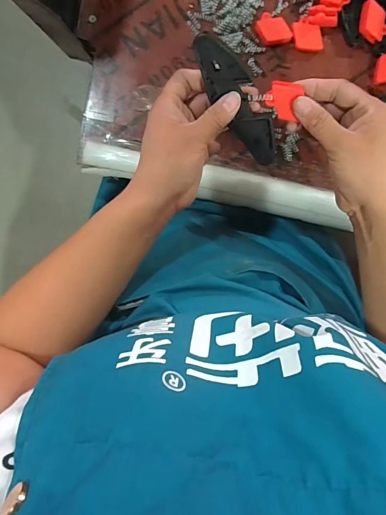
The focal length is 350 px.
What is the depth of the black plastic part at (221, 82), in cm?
31.6
